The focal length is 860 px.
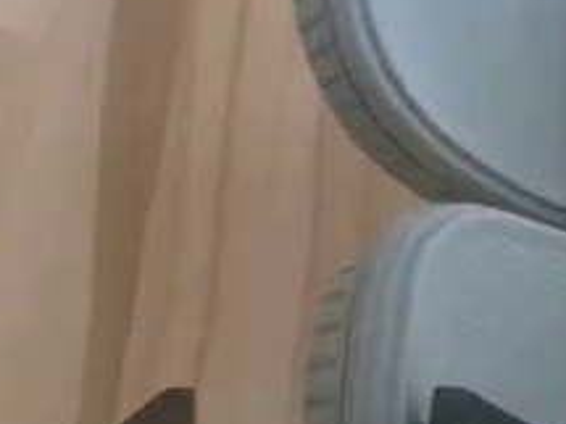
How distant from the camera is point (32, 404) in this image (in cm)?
26.5

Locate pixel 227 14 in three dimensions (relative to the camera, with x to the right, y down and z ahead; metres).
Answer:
(-0.021, -0.072, 0.320)

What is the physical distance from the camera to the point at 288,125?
1.066 ft

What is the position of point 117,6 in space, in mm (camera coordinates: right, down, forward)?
(-58, -71, 300)

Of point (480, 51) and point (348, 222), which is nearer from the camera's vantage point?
point (480, 51)

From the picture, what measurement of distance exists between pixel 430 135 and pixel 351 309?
0.038 metres

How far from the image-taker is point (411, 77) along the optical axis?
0.139 m

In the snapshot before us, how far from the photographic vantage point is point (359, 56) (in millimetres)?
137

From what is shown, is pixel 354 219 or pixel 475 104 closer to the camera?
pixel 475 104

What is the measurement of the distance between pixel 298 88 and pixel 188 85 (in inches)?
1.78

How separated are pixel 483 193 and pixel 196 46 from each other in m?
0.186

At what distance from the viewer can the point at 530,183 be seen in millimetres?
149

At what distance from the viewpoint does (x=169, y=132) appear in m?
0.302

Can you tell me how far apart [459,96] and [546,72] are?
0.069 ft

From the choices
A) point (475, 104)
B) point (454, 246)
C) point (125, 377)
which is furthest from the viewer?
point (125, 377)

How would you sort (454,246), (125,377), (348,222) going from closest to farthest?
(454,246), (125,377), (348,222)

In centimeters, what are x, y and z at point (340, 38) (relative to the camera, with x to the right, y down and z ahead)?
(0.9, -2.7, 13.7)

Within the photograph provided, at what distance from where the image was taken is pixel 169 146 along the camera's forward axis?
301 mm

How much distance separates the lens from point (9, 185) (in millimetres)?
273

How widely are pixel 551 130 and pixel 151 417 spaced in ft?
0.305

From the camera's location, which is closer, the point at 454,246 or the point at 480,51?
the point at 454,246

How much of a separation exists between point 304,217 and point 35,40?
0.375 feet

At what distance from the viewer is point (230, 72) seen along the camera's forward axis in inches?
12.46
